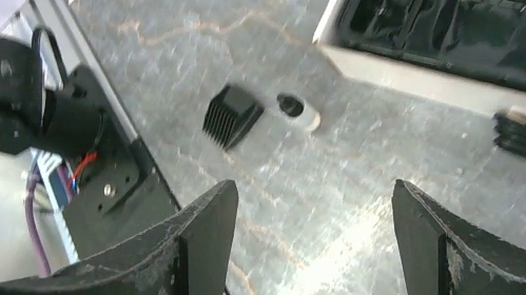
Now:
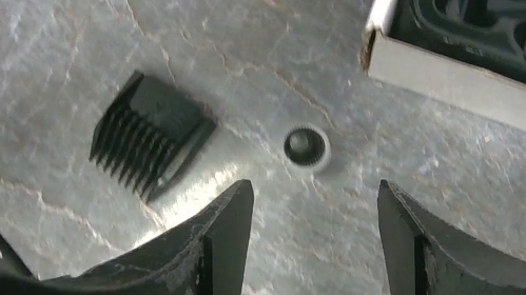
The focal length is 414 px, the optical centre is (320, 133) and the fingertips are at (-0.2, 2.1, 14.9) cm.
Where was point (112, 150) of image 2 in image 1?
[211, 125]
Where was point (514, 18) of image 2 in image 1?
[390, 28]
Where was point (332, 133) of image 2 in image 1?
[323, 110]
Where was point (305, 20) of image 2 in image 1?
[314, 51]
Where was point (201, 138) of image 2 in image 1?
[254, 116]
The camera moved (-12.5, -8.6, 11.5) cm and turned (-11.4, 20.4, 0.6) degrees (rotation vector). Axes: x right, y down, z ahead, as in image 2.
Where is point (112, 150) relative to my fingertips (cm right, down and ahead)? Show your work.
Match in image 1: (211, 125)
Lens distortion: small
With the camera's turn undone = (211, 125) rotated by (11.4, -20.4, -0.6) degrees = (22, 33)
Parallax in y = 33 - 150 = -117 px
Pixels from centre = 33 - 133 = -100 px
Depth = (focal length * move down - pixels from centre * move ahead) / parallax = (414 * (-8.6) - (-100) * 11.5) / (-117) = (-3560.4 - (-1150)) / (-117) = -2410.4 / (-117) = 20.6 cm
Right of the camera ~ -10.5 cm
Down from the camera ~ 0.8 cm
From the fingertips = (right, down, depth) - fingertips = (-10.5, 0.8, 20.6) - (-0.2, 2.1, 14.9) = (-10.3, -1.3, 5.7) cm
Between the fingers? no
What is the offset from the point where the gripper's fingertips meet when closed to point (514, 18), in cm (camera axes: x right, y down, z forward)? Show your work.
Match in image 1: (390, 28)
Lens distortion: small
With the camera's turn undone = (390, 28) rotated by (11.4, -20.4, -0.6) degrees = (238, -67)
Parallax in x = 238 - 514 = -276 px
Pixels from centre = 238 - 320 = -82 px
Depth = (focal length * move right - pixels from centre * move ahead) / parallax = (414 * (-12.5) - (-82) * 11.5) / (-276) = (-5175 - (-943)) / (-276) = -4232 / (-276) = 15.3 cm
Right of the camera = (x - centre x) * depth / focal length = (514 - 320) * 15.3 / 414 = 7.2 cm
Down from the camera = (y - centre y) * depth / focal length = (18 - 133) * 15.3 / 414 = -4.2 cm
From the fingertips = (right, down, depth) - fingertips = (7.2, -4.2, 15.3) - (-0.2, 2.1, 14.9) = (7.4, -6.3, 0.4) cm
Between the fingers? no
